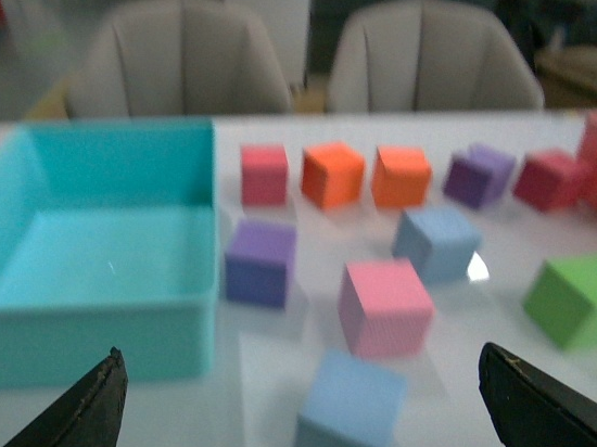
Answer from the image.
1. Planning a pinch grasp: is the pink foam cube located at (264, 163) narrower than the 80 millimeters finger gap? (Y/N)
Y
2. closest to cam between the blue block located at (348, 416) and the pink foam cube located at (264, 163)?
It's the blue block.
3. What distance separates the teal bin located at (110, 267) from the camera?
The teal bin located at (110, 267) sits about 46.9 centimeters away.
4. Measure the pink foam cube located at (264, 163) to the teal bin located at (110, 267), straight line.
Roughly 22.0 centimeters.
